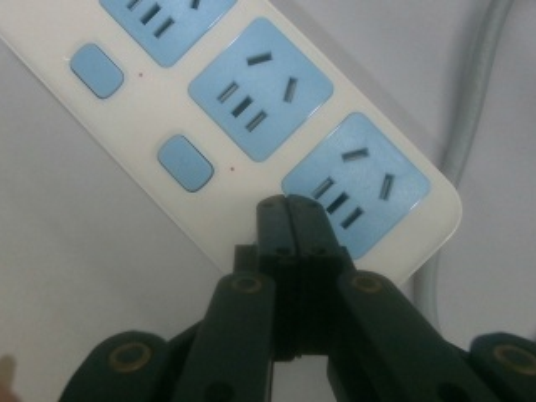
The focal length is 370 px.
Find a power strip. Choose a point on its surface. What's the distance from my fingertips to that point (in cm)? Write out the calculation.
Where the fingertips would meet: pixel (282, 222), depth: about 11.2 cm
Power strip: pixel (201, 87), depth: about 11.5 cm
Forward = object depth - fingertip depth = 11.5 - 11.2 = 0.3 cm
Right of the fingertips: about -2.5 cm
Down from the fingertips: about -4.2 cm
Straight-line distance = sqrt(forward^2 + right^2 + down^2) = sqrt(0.3^2 + (-2.5)^2 + (-4.2)^2) = 4.9 cm
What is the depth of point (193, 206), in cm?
11.5
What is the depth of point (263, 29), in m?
0.11
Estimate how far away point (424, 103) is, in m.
0.14
